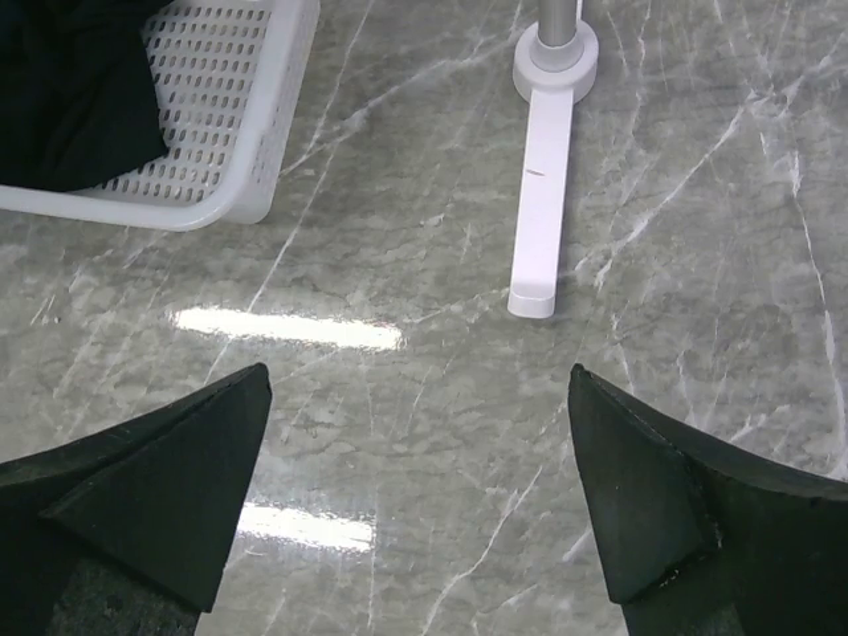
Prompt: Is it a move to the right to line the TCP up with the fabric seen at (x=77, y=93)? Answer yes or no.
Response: no

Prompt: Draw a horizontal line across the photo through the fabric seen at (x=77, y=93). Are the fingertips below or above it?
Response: below

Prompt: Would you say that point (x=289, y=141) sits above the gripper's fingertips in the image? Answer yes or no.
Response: yes

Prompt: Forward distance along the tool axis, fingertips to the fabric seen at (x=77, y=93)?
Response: 31.8 cm

